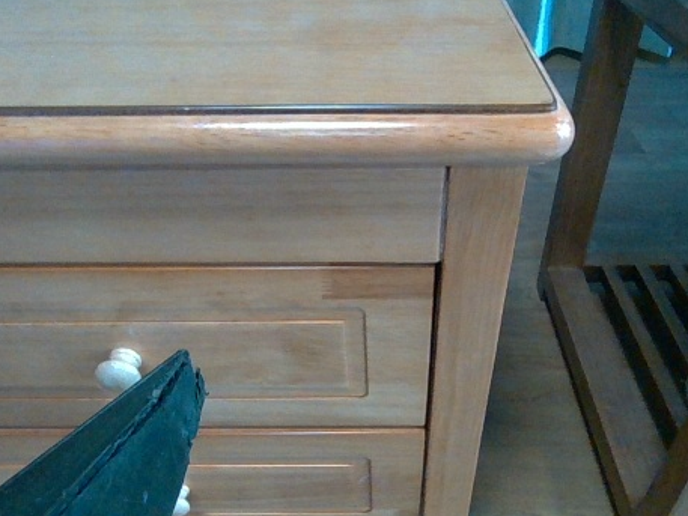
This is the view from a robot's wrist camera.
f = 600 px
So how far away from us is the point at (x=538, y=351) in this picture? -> 0.784 m
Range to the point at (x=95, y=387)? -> 0.391 m
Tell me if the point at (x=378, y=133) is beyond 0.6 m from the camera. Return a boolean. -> false
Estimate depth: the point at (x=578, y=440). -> 0.683 m
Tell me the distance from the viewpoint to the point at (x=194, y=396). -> 0.101 m
